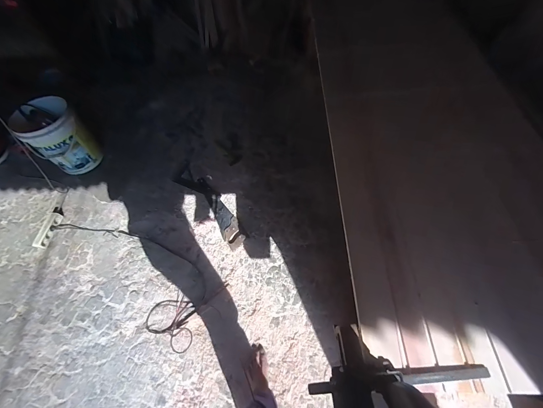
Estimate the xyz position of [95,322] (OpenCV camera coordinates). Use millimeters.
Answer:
(-829, 554, 1211)

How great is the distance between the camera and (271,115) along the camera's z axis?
171.6cm

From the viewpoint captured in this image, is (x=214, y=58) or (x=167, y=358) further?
(x=214, y=58)

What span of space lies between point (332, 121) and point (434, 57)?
1.307 ft

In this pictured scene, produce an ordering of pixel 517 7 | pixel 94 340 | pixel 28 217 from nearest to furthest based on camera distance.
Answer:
pixel 517 7, pixel 94 340, pixel 28 217

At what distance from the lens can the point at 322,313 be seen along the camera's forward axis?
47.52 inches

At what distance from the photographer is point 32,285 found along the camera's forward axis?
4.251ft

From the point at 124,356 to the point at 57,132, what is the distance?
1195 mm

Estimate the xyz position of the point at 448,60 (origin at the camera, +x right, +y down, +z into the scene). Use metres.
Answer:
(0.552, -0.450, 0.806)

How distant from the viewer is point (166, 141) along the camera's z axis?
1751 millimetres

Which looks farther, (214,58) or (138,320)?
(214,58)

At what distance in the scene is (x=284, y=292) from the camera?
1263 millimetres

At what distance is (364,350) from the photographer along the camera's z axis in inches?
19.27

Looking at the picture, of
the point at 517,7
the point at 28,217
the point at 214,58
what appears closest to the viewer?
the point at 517,7

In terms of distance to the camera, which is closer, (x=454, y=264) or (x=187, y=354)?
(x=454, y=264)

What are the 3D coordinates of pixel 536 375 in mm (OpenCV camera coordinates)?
(465, 300, 453)

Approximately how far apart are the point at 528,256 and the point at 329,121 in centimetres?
57.0

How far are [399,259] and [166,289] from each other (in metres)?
1.126

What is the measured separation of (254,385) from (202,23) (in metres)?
2.578

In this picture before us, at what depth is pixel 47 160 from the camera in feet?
4.926

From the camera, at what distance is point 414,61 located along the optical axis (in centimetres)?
83.7

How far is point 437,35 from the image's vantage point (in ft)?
2.775

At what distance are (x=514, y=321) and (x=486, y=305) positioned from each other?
0.051 meters
